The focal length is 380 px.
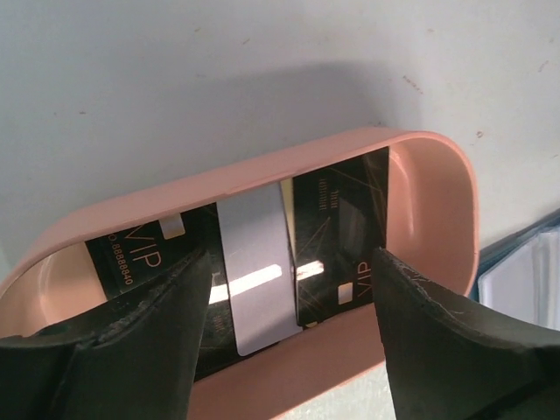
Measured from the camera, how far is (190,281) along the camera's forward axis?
11.9 cm

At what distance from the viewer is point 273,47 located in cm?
15.7

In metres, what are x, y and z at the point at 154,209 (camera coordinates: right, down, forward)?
(-0.041, 0.000, 0.126)

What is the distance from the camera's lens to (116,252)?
0.477ft

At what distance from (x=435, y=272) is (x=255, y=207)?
0.101 meters

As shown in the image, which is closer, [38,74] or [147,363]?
[147,363]

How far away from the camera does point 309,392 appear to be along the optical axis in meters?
0.163

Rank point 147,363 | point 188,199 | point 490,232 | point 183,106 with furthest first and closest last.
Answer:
1. point 490,232
2. point 183,106
3. point 188,199
4. point 147,363

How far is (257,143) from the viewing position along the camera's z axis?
0.165 meters

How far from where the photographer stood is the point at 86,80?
0.137m

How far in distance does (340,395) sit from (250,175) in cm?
15.8

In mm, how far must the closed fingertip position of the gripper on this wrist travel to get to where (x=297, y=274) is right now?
31

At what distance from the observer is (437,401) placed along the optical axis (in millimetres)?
79

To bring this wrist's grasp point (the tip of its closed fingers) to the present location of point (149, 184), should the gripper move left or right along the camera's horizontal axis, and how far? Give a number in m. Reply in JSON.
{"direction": "left", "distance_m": 0.057}

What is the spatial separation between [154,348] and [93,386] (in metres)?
0.027

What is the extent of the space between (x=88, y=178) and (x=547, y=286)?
0.293 m

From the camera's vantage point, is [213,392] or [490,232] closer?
[213,392]

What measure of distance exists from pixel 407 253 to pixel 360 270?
3.0 cm

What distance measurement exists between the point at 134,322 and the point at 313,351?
11.8 cm

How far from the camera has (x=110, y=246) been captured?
14.4cm

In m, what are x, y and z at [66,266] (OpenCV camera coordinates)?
(-0.082, 0.022, 0.148)

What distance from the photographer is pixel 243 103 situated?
6.25 inches

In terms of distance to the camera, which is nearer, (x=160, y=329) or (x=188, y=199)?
(x=160, y=329)

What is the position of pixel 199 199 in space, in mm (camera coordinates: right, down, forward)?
(-27, -4, 128)

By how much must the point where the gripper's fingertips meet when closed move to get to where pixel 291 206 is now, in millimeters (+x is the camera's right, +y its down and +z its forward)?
(1, -20, 18)

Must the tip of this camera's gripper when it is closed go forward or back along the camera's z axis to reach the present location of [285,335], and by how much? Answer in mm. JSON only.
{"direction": "forward", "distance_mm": 29}

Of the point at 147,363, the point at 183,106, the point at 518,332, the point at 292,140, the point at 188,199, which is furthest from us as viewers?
the point at 292,140
